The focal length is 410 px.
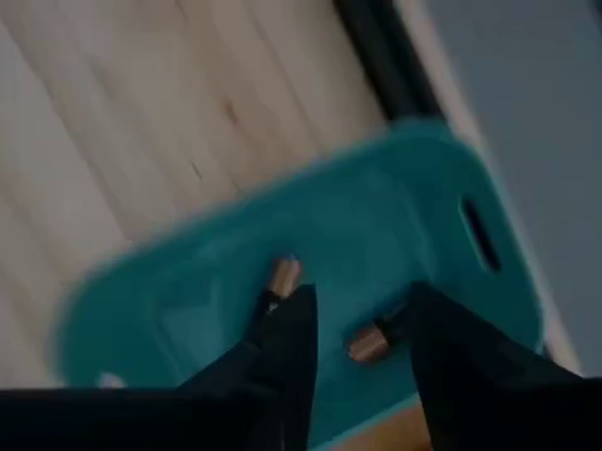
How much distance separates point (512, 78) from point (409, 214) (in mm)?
676

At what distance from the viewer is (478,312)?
0.18 metres

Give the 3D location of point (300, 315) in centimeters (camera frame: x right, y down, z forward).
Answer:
(0.0, 1.8, 8.2)

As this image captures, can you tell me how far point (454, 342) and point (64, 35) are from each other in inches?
7.94

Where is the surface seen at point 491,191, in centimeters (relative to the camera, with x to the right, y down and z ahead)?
(6.8, -1.2, 14.4)

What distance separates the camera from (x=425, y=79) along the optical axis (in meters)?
0.18

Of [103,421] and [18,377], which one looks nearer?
[103,421]

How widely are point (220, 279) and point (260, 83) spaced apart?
9.4cm

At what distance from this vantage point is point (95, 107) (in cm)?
18.5

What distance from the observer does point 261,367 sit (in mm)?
62

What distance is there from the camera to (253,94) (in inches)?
7.59

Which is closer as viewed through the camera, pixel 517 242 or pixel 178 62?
pixel 517 242

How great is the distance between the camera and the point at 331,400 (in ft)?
0.63

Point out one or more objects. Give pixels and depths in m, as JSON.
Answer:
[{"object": "battery", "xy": [368, 343], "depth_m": 0.195}, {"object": "teal bin", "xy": [325, 276], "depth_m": 0.198}]

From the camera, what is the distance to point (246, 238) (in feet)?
0.63

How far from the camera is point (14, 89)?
181 millimetres

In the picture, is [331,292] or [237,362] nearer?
[237,362]

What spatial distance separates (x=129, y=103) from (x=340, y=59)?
0.10 m
